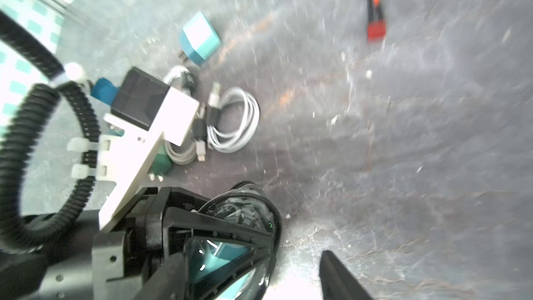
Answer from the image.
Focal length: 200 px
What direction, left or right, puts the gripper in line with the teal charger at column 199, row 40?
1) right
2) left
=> 2)
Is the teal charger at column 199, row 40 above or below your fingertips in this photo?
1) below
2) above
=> 2)
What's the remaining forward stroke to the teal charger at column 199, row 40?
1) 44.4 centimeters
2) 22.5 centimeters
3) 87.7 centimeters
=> 2)
